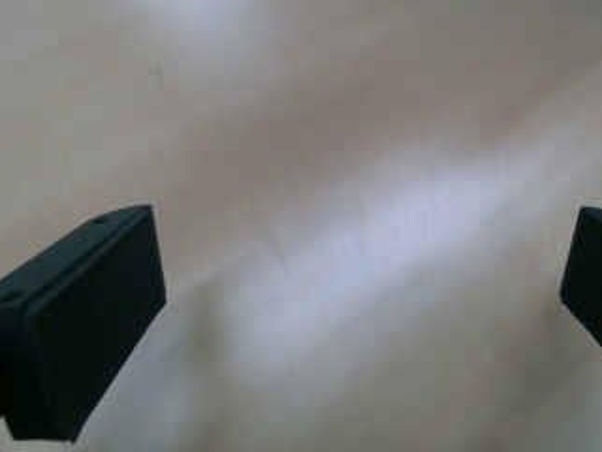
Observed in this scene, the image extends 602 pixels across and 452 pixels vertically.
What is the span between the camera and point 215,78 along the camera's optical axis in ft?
0.49

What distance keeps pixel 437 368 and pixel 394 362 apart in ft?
0.04

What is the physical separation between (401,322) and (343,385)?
22 millimetres

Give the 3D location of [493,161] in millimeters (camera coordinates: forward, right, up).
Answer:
(126, 62, 21)

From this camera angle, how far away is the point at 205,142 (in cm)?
13.7

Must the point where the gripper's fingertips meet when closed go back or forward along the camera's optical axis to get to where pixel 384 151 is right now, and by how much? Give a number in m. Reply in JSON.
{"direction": "forward", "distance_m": 0.020}

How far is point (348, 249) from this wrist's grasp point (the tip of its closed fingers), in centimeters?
0.9

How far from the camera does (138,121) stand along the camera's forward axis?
0.14 m

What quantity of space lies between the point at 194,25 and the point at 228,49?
20mm

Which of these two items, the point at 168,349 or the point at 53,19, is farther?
the point at 53,19

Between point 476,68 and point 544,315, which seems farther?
point 476,68

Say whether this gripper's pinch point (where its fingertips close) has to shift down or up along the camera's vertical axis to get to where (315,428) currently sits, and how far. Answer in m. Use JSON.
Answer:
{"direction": "down", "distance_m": 0.043}

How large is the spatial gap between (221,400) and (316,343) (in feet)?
0.09

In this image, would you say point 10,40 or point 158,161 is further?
point 10,40

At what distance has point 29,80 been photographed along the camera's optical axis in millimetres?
154

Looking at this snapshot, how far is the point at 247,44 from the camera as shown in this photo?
155mm

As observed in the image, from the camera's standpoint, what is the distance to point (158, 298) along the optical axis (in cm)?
8.7

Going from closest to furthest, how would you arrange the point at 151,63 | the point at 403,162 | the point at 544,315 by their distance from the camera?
the point at 544,315 → the point at 403,162 → the point at 151,63

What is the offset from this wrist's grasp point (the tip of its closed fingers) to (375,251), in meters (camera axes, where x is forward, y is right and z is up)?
(0.006, 0.002, -0.001)

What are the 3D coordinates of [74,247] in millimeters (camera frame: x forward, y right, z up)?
(70, -37, -4)

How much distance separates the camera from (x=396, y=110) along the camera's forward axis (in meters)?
0.14

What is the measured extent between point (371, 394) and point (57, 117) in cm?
13.6

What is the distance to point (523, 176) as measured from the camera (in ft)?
0.40

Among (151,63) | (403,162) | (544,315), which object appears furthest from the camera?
(151,63)

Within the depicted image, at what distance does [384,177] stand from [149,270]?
75mm

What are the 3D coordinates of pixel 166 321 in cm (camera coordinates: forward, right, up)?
(11.3, -3.6, -2.6)

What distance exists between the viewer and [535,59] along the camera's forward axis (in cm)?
14.3
